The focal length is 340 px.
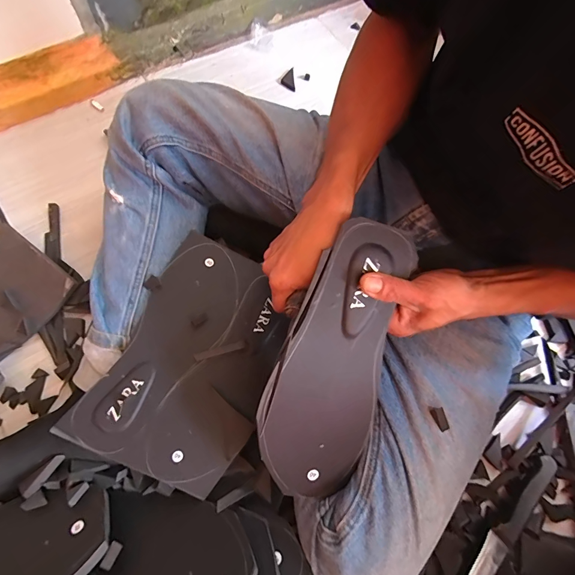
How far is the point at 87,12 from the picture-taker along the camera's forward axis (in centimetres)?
56.0

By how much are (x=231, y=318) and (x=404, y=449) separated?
0.23 meters

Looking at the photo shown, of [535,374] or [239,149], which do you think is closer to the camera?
[239,149]

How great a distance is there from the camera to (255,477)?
1.197 feet

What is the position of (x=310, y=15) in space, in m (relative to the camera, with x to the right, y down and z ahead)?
(0.050, -0.590, 0.730)

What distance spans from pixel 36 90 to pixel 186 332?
0.53 metres

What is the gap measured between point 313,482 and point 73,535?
0.747ft

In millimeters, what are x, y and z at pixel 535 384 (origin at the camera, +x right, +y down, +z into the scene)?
(335, 131, 455)

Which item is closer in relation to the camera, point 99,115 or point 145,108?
point 145,108

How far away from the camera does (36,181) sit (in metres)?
0.56

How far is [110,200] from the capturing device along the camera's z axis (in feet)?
1.33

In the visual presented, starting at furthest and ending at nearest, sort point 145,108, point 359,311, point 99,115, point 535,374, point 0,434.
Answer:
point 99,115 → point 535,374 → point 0,434 → point 145,108 → point 359,311

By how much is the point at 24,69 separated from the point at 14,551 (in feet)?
2.27

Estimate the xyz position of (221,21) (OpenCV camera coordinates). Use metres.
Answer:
(-0.128, -0.518, 0.655)

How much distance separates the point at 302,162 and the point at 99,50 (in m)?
0.49

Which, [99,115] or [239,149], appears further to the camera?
[99,115]

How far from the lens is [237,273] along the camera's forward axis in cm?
42.3

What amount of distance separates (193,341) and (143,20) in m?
0.61

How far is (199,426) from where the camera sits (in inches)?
14.52

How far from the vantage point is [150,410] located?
0.36 metres

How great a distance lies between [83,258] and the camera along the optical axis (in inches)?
19.86

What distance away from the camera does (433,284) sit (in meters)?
0.28

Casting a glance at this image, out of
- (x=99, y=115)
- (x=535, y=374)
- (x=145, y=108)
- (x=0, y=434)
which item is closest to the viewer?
(x=145, y=108)
